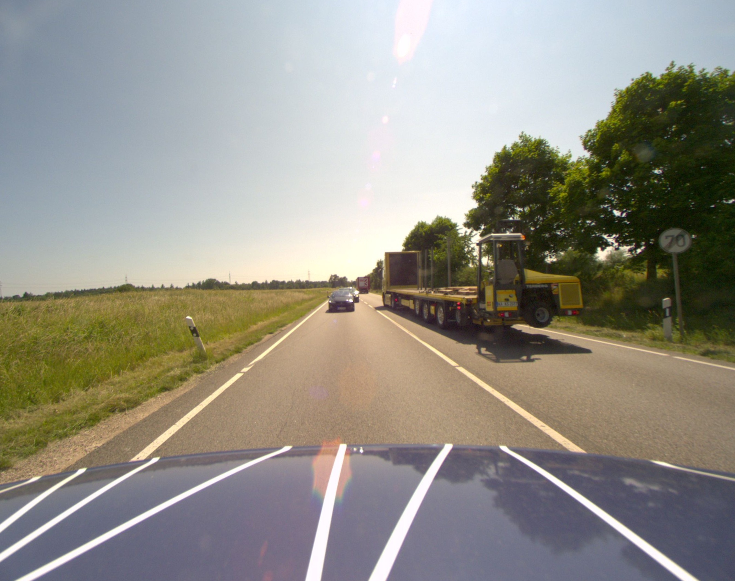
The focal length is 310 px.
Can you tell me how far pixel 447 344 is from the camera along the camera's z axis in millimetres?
8681

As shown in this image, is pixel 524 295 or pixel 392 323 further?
pixel 392 323

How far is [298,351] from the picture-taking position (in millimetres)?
8186

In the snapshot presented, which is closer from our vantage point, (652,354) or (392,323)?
(652,354)

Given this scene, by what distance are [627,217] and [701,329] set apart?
607cm

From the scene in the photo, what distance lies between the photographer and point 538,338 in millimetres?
7065

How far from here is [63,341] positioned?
7064 millimetres

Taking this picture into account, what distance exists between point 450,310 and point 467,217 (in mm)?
14722

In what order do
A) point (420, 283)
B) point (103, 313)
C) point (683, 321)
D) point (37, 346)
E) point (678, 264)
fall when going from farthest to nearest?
point (420, 283) > point (678, 264) > point (683, 321) > point (103, 313) > point (37, 346)

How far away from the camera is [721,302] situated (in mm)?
10634

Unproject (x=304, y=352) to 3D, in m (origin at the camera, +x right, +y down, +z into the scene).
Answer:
(-1.67, 1.62, 8.02)

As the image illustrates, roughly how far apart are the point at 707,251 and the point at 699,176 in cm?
327

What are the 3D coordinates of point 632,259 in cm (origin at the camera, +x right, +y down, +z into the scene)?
(1197, -139, 1523)

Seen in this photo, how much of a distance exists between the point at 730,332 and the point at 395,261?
552 inches

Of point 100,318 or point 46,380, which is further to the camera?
point 100,318

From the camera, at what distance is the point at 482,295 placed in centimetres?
932

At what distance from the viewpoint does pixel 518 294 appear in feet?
22.3

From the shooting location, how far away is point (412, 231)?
43.9 metres

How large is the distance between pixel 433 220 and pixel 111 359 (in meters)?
42.2

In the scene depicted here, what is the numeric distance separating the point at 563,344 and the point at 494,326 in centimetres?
275

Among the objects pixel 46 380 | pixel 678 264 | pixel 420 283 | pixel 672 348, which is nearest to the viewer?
pixel 46 380

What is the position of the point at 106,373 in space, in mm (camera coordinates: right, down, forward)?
(-5344, 1685, 5975)

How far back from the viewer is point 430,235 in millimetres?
40896
